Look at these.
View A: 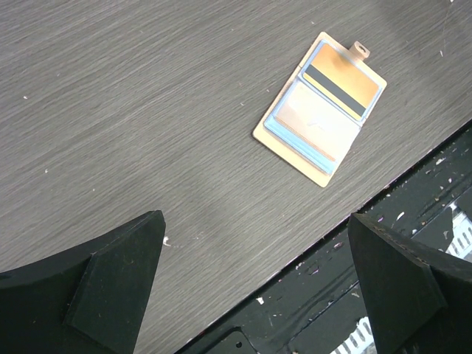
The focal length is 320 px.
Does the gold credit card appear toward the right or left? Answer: Right
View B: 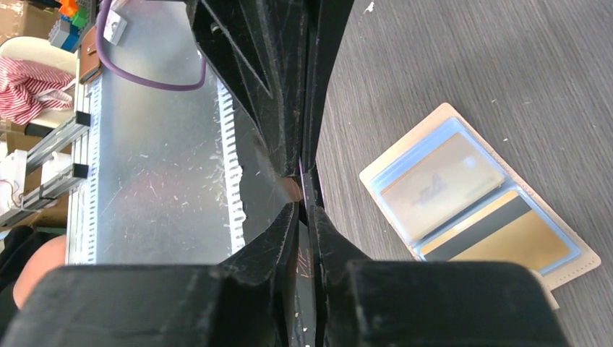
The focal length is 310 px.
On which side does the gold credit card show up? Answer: Right
